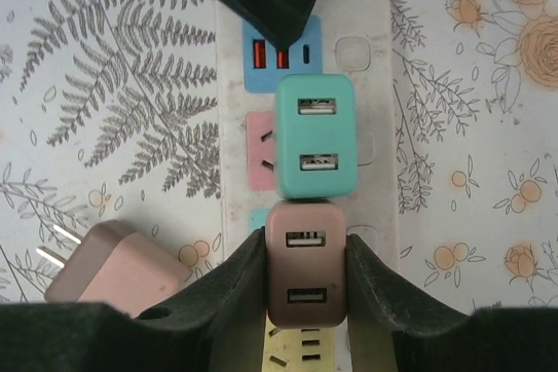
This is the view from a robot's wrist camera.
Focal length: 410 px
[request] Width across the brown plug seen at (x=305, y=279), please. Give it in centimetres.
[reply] It's about 2.1 cm across.
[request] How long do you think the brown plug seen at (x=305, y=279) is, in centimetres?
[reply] close to 3.9 cm
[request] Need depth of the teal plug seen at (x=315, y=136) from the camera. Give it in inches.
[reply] 5.1 in or so.
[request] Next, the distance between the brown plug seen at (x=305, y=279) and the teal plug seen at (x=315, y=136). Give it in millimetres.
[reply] Just about 45 mm.
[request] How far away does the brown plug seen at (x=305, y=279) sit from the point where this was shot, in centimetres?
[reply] About 12.5 cm.
